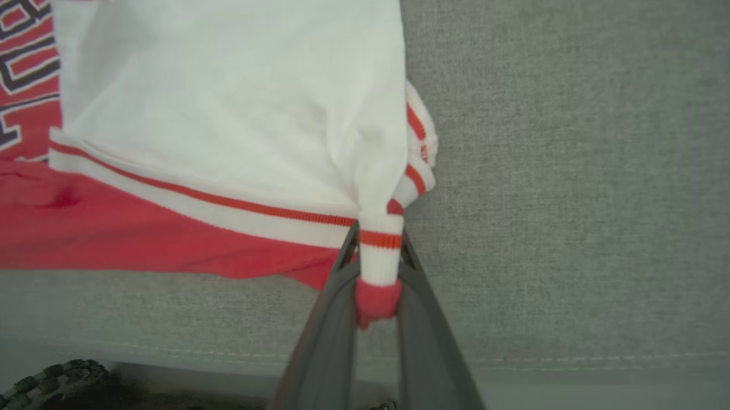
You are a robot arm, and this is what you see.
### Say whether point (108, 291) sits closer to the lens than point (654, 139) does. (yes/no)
no

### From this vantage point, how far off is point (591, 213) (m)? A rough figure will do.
The distance from the camera to point (591, 213) is 0.10 m.

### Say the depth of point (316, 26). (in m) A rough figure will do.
Point (316, 26) sits 0.11 m from the camera.

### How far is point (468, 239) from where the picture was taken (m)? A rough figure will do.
Looking through the camera, point (468, 239) is about 0.10 m away.

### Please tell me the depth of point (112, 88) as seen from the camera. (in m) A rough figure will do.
Point (112, 88) sits 0.12 m from the camera.

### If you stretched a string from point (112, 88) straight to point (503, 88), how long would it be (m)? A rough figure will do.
The straight-line distance between point (112, 88) and point (503, 88) is 0.17 m.

